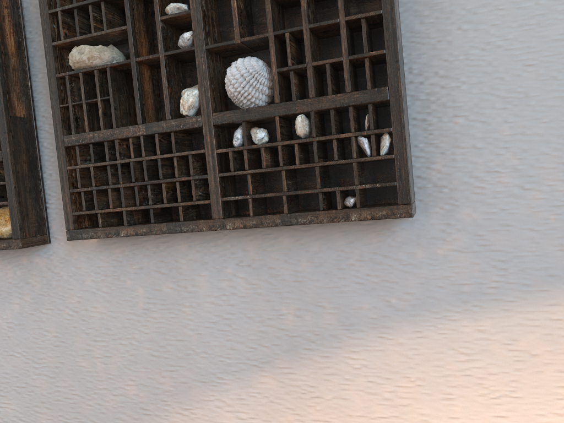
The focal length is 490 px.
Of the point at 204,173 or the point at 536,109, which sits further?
the point at 204,173

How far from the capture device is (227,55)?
0.63 m

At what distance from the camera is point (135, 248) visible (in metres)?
0.71

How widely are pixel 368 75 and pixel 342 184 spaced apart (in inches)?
5.3

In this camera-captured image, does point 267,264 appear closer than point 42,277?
Yes

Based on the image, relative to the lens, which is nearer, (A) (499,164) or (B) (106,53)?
(A) (499,164)

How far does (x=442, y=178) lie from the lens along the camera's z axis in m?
0.57

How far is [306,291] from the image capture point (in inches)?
24.8

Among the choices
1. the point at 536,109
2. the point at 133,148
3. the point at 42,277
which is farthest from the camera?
the point at 42,277

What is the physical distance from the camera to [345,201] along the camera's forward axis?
56 centimetres

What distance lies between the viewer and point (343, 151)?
587 millimetres

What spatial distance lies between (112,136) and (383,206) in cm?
36

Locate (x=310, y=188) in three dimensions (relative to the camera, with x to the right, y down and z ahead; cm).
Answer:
(4, -2, 62)

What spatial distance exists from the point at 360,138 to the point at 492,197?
166 mm

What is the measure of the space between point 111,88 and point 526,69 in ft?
1.65

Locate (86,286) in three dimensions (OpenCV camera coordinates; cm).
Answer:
(-30, 12, 74)

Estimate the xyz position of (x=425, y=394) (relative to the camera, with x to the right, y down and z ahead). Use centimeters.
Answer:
(17, 22, 59)

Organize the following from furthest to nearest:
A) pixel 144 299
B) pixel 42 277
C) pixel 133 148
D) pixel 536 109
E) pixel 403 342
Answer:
pixel 42 277 → pixel 144 299 → pixel 133 148 → pixel 403 342 → pixel 536 109

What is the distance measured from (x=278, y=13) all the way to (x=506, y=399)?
20.6 inches

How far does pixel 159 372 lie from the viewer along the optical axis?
70cm

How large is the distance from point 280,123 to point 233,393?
1.21 ft

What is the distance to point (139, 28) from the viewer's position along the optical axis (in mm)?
638

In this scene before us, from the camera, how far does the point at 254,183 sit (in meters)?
0.60
